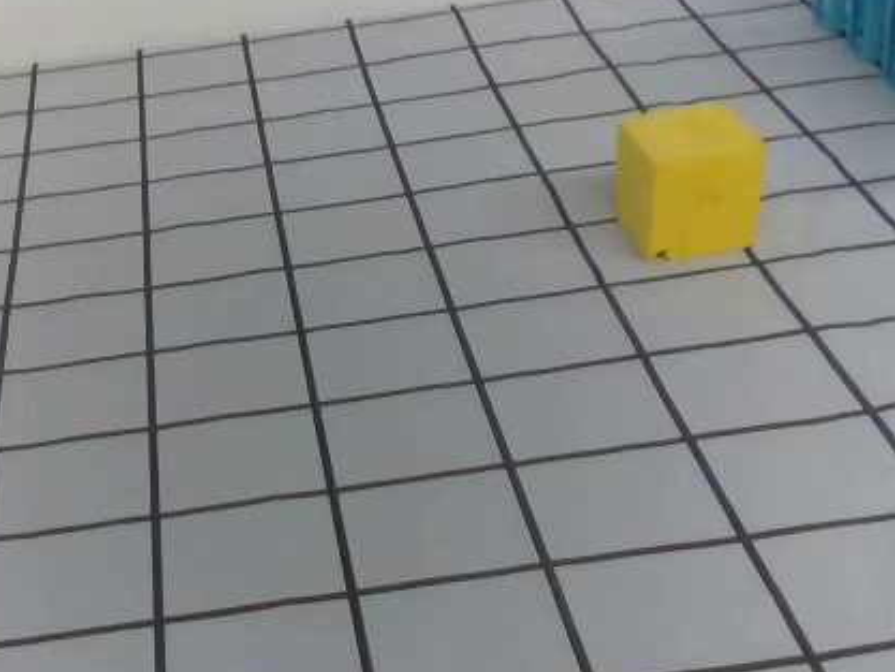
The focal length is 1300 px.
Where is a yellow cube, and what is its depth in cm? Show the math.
Position in the image: (690, 177)
Opposite edges: (690, 106), (690, 256)
Size in the image = 256 - 106 = 150 px
True size ≈ 5.3 cm
Depth = focal length × true size / size in the image = 1300 × 5.3 / 150 = 45.9 cm
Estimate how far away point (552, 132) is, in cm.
53.6
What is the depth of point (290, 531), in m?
0.357
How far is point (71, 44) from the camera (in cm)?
62.3
